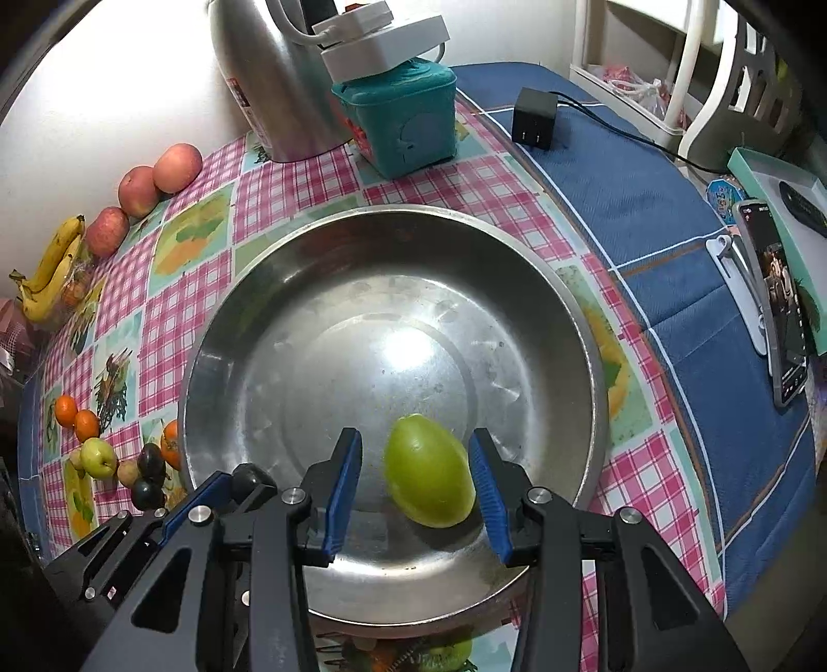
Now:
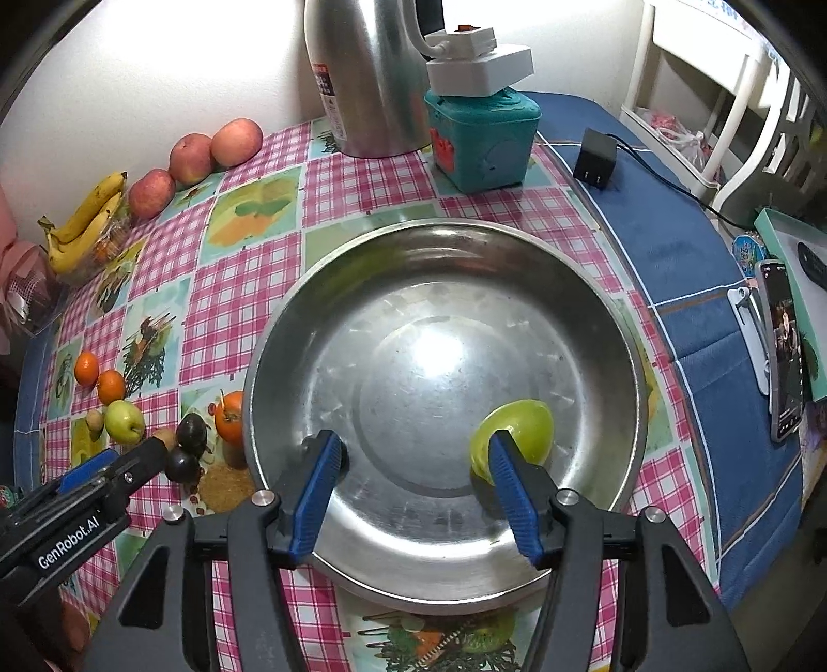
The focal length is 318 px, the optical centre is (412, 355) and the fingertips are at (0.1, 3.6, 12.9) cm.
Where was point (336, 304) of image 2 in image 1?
[258, 318]
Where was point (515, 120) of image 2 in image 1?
[422, 90]
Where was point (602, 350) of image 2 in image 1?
[547, 329]
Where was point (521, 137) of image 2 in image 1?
[435, 107]
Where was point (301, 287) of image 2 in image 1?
[221, 305]
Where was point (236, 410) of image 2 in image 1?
[175, 437]
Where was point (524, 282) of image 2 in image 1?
[451, 264]
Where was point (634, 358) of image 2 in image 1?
[585, 334]
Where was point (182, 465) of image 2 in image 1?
[146, 494]
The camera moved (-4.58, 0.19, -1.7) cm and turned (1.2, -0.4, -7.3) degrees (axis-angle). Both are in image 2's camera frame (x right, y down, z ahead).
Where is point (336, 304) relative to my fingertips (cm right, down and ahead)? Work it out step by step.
In image 1: (258, 318)
Lens distortion: too large to triangulate
Depth by eye ≈ 21.0 cm
Right of the camera ≈ -5.2 cm
Down from the camera ≈ -3.5 cm
Offset = (right, down, depth) − fingertips = (-5.2, -3.5, 21.0) − (0.1, 3.6, 12.9) = (-5.3, -7.1, 8.1) cm
If I closed now, would that point be between the fingertips? no
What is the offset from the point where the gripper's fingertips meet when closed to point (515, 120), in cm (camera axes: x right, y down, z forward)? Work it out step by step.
In image 1: (422, 90)
Lens distortion: too large to triangulate
Depth by eye ≈ 18.1 cm
Right of the camera ≈ 7.7 cm
Down from the camera ≈ -17.7 cm
Offset = (right, down, depth) − fingertips = (7.7, -17.7, 18.1) − (0.1, 3.6, 12.9) = (7.6, -21.3, 5.2) cm
If I closed now, would that point be between the fingertips? no
